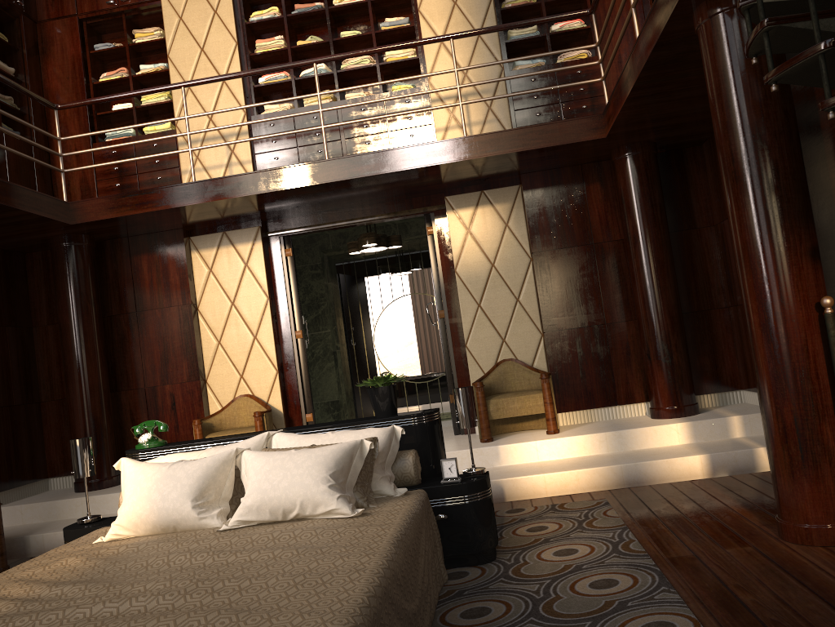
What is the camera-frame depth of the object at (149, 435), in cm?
363.6
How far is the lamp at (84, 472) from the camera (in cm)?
340.1
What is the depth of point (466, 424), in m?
3.209
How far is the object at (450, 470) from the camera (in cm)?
314.0
